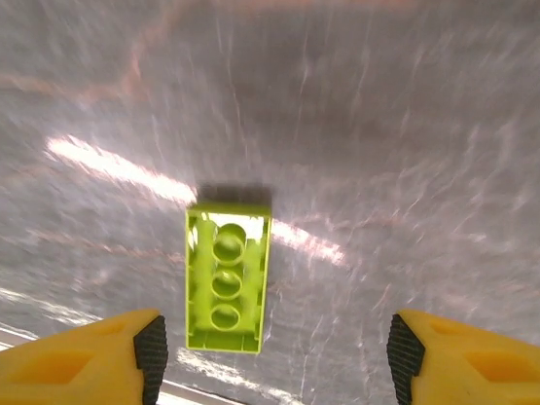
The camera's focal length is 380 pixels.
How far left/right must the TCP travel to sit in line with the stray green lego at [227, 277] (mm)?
left 20 millimeters
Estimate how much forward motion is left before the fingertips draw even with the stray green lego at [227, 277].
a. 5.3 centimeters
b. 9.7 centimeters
a
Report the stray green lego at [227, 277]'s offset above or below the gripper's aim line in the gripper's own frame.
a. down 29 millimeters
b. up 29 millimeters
a
